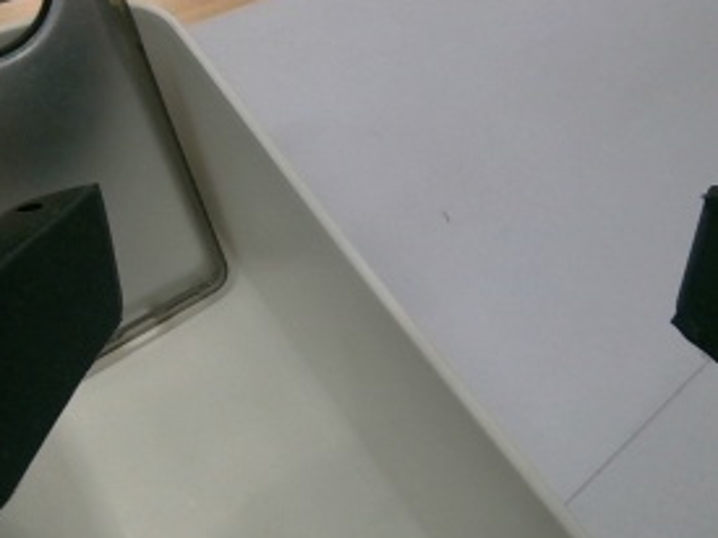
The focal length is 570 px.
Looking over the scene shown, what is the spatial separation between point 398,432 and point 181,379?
0.089 m

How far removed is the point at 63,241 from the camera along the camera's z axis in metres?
0.076

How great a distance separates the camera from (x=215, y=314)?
0.225m

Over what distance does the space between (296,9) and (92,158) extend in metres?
0.193

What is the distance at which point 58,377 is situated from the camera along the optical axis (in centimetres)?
7.5

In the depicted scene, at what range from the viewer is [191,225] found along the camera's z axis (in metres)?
0.216

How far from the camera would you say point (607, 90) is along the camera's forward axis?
32.1 cm

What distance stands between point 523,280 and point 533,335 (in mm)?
26

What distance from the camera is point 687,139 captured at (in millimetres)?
307

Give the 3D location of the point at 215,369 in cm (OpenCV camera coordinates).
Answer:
(-5.4, 3.8, 21.4)

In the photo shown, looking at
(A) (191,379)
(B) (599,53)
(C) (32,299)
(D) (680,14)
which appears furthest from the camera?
(D) (680,14)

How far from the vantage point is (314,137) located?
0.282 metres

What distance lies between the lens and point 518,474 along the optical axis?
0.384 ft

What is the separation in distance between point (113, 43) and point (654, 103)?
0.941 feet

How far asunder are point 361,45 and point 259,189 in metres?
0.183

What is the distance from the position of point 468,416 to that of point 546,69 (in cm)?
26.5

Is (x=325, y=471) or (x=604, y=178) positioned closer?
(x=325, y=471)

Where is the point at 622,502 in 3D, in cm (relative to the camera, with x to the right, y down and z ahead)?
(9.6, 8.5, 20.7)

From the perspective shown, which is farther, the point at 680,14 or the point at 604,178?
the point at 680,14

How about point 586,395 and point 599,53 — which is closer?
point 586,395

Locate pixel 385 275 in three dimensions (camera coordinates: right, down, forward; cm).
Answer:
(1.1, 0.3, 24.5)

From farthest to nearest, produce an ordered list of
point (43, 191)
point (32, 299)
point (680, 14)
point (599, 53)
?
point (680, 14) > point (599, 53) > point (43, 191) > point (32, 299)

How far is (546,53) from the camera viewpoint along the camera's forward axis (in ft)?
1.092
